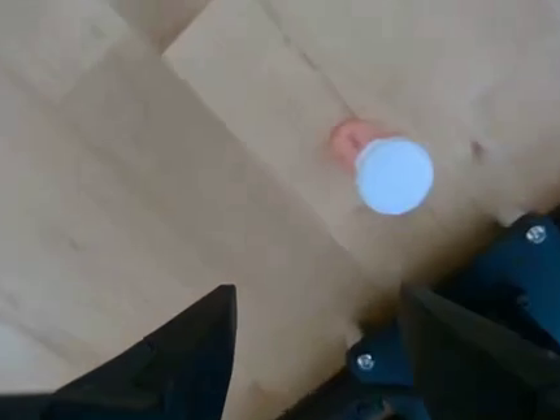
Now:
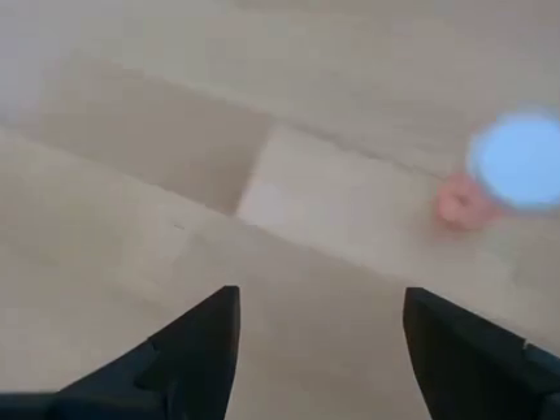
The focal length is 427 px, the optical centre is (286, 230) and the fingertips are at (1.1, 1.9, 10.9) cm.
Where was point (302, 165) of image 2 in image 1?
[242, 38]
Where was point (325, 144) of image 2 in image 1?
[269, 24]
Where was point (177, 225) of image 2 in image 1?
[97, 33]
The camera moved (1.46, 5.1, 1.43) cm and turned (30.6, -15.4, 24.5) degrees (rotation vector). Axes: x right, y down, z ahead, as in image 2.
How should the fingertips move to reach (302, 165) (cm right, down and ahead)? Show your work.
Same point in image 1: (242, 38)
Lens distortion: small
With the camera's turn undone = (242, 38) rotated by (-30.6, 15.4, -24.5) degrees = (333, 281)
Disparity in y = 281 − 165 = 116 px
Pixels from centre = 281 − 230 = 51 px
Depth = (focal length × move down − pixels from centre × move ahead) / disparity = (427 × 5.1 − 51 × 1.43) / 116 = (2177.7 − 72.93) / 116 = 2104.77 / 116 = 18.1 cm
Right of the camera = (x − centre x) × depth / focal length = (302 − 286) × 18.1 / 427 = 0.7 cm
Down from the camera = (y − centre y) × depth / focal length = (165 − 230) × 18.1 / 427 = -2.8 cm
From the fingertips = (right, down, depth) − fingertips = (0.7, -2.8, 18.1) − (1.1, 1.9, 10.9) = (-0.4, -4.7, 7.2) cm
Would the fingertips close on that exact spot? no
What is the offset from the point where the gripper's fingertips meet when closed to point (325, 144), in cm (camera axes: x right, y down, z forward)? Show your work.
Same point in image 1: (269, 24)
Lens distortion: small
With the camera's turn undone = (269, 24) rotated by (-30.6, 15.4, -24.5) degrees = (350, 260)
Disparity in y = 260 − 144 = 116 px
Pixels from centre = 260 − 230 = 30 px
Depth = (focal length × move down − pixels from centre × move ahead) / disparity = (427 × 5.1 − 30 × 1.43) / 116 = (2177.7 − 42.9) / 116 = 2134.8 / 116 = 18.4 cm
Right of the camera = (x − centre x) × depth / focal length = (325 − 286) × 18.4 / 427 = 1.7 cm
Down from the camera = (y − centre y) × depth / focal length = (144 − 230) × 18.4 / 427 = -3.7 cm
From the fingertips = (right, down, depth) − fingertips = (1.7, -3.7, 18.4) − (1.1, 1.9, 10.9) = (0.6, -5.6, 7.5) cm
Would the fingertips close on that exact spot? no
